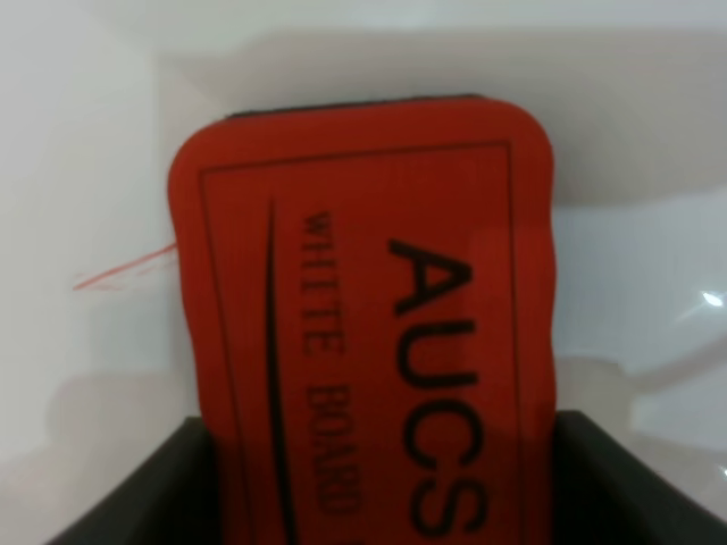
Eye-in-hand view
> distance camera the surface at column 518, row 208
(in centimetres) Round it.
10 centimetres.
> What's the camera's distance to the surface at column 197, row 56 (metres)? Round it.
0.12 metres.
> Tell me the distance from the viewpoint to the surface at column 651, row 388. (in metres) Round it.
0.14 metres.
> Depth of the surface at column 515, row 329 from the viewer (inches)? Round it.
4 inches.
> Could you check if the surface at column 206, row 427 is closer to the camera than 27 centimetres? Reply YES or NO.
YES.
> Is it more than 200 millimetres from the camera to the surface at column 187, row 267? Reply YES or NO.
NO.
